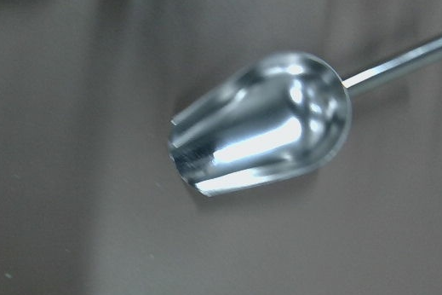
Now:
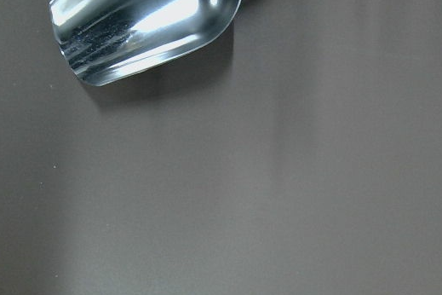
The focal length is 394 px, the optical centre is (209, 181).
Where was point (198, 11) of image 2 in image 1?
[299, 138]
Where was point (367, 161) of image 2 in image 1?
[430, 270]
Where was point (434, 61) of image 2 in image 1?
out of view
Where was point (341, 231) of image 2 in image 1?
out of view
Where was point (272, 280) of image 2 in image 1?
out of view
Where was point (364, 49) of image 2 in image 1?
[436, 169]
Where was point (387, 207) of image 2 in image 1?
out of view
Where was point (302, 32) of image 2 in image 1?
[383, 151]
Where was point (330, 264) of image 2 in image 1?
out of view
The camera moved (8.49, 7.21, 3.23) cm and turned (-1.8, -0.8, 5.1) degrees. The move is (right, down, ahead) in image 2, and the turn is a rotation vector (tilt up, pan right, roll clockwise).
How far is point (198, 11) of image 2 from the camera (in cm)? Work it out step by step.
Same point in image 1: (299, 138)
Lens distortion: small
With the camera's turn undone = (299, 138) rotated by (1.8, 0.8, -5.1) degrees = (300, 117)
Disparity in y = 117 - 11 = 106 px
Pixels from centre = 117 - 181 = -64 px
Depth = (focal length * move down - pixels from centre * move ahead) / disparity = (394 * 7.21 - (-64) * 3.23) / 106 = (2840.74 - (-206.72)) / 106 = 3047.46 / 106 = 28.7 cm
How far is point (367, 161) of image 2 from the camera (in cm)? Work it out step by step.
Same point in image 1: (430, 270)
Lens distortion: small
With the camera's turn undone = (430, 270) rotated by (1.8, 0.8, -5.1) degrees = (443, 238)
Disparity in y = 238 - 161 = 77 px
Pixels from centre = 238 - 181 = 57 px
Depth = (focal length * move down - pixels from centre * move ahead) / disparity = (394 * 7.21 - 57 * 3.23) / 77 = (2840.74 - 184.11) / 77 = 2656.63 / 77 = 34.5 cm
